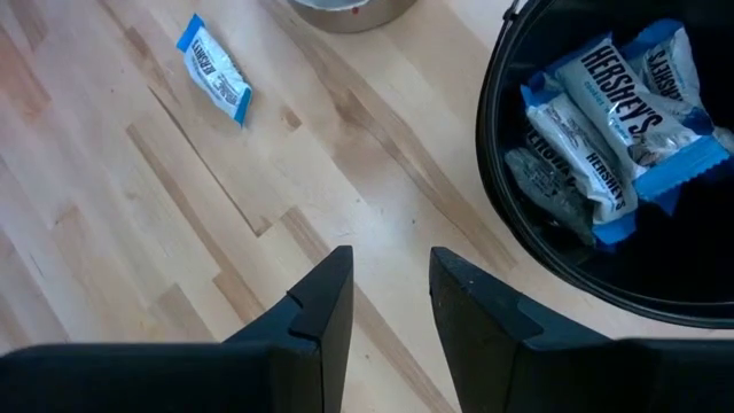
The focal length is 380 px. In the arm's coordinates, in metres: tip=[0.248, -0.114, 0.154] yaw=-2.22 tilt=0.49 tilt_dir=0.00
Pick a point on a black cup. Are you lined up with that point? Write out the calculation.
Black cup: pixel (491, 149)
Where the gripper would land: (449, 235)
Error right in the picture ~ 0.026 m
Error up in the picture ~ 0.040 m
Picture right, in the arm's axes = (cos(yaw), sin(yaw)) = (cos(-2.22), sin(-2.22)) = (-0.605, -0.797)
Picture up, in the arm's axes = (-sin(yaw), cos(yaw)) = (0.797, -0.605)
Move = error right * picture right + error up * picture up = 0.026 * (-0.605, -0.797) + 0.040 * (0.797, -0.605) = (0.016, -0.045) m
Target = tip + move = (0.248, -0.114) + (0.016, -0.045) = (0.264, -0.159) m
Distance to move = sqrt(0.016**2 + (-0.045)**2) = 0.048 m
Lined up (within 0.02 m)? 0.048 >= 0.02, so no
